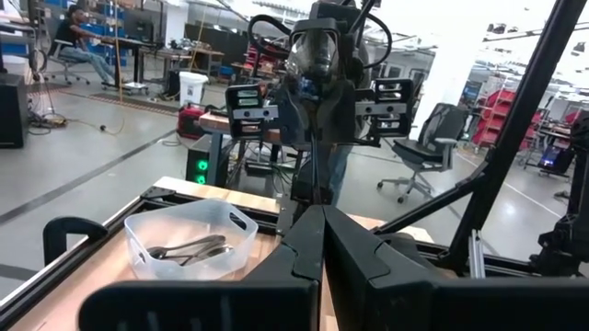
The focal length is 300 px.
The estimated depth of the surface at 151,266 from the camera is 42.7 cm.
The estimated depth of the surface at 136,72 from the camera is 507.2 cm.
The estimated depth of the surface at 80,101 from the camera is 442.3 cm.
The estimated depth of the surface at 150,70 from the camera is 545.1 cm.
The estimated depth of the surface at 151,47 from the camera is 489.5 cm.
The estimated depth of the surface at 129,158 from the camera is 298.1 cm.
